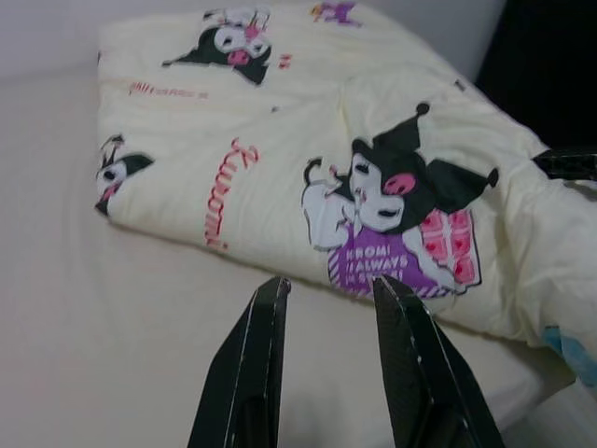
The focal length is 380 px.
Prompt: How far from the camera would you say pixel (45, 281) is? (in mm) Answer in JSON.
Response: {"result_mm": 498}

Prompt: Find which of pixel (221, 368) and pixel (486, 151) lies farther from the camera. Answer in JSON.
Response: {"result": "pixel (486, 151)"}

Prompt: What's the camera's distance to pixel (315, 392)? (in mm) Answer in JSON.
Response: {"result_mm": 398}

Prompt: Judging by depth only, is pixel (371, 158) nearer to the viewer than pixel (271, 283)? Answer in JSON.
Response: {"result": false}

Prompt: i need the depth for pixel (55, 322)
(in mm) Answer in JSON.
Response: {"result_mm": 462}

Prompt: Based on this photo, what's the distance between pixel (315, 392) and pixel (221, 368)? (in mm) Answer in JSON.
Response: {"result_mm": 358}

Prompt: In three-dimensional space, how far apart are pixel (486, 151) and pixel (271, 283)? (in mm) Answer in JSON.
Response: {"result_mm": 378}

